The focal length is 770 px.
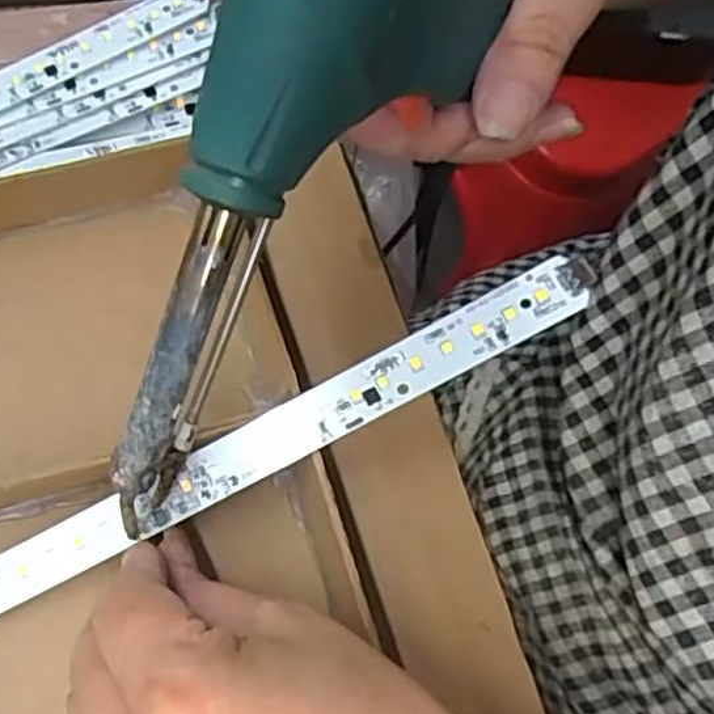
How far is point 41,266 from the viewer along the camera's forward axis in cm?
27.5

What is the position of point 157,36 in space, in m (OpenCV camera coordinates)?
(-0.080, -0.125, 0.299)

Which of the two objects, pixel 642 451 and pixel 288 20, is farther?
pixel 642 451

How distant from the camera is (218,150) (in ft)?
0.590

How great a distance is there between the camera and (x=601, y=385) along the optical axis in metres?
0.305

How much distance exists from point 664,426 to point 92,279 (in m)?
0.196

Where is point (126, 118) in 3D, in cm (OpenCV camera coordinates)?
(-9.2, -9.3, 29.6)

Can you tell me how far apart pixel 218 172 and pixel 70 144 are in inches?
5.50

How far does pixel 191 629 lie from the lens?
0.548 ft

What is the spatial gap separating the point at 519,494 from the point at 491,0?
0.662ft

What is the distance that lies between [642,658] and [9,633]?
0.778 ft

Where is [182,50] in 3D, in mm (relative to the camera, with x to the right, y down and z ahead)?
(-70, -120, 303)

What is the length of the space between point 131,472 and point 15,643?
3.27 inches

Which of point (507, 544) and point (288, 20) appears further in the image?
point (507, 544)

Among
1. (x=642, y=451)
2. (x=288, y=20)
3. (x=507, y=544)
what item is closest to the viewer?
(x=288, y=20)

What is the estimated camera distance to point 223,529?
26.1 cm

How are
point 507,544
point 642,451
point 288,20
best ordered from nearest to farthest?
point 288,20 < point 642,451 < point 507,544

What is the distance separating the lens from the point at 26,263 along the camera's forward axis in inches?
10.79

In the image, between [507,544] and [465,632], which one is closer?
[465,632]

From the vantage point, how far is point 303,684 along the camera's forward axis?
0.541 ft

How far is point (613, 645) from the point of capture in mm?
323

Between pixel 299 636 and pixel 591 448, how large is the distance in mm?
156

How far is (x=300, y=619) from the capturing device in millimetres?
197
